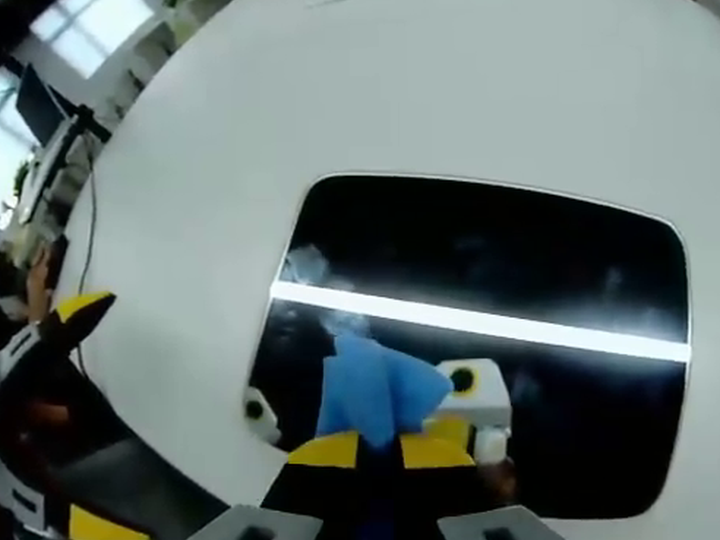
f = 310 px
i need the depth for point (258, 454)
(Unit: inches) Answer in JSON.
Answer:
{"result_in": 5.8}
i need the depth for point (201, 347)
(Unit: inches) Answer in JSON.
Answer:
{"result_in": 7.3}
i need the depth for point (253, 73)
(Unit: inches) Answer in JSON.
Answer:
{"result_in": 12.1}
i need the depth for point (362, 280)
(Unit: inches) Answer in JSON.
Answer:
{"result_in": 6.3}
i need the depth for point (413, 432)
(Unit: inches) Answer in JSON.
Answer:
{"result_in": 4.0}
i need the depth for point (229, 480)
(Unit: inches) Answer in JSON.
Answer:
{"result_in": 5.7}
